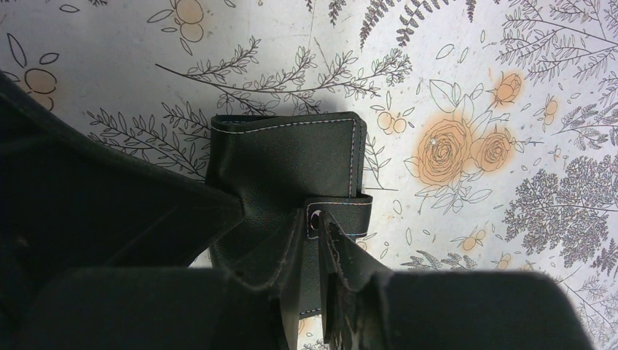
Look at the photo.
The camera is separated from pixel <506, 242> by 23.9 cm.
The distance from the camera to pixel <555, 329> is 3.0 cm.
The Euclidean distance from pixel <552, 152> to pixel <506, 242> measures 7.3 cm.
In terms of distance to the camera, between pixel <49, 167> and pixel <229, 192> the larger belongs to pixel <229, 192>.
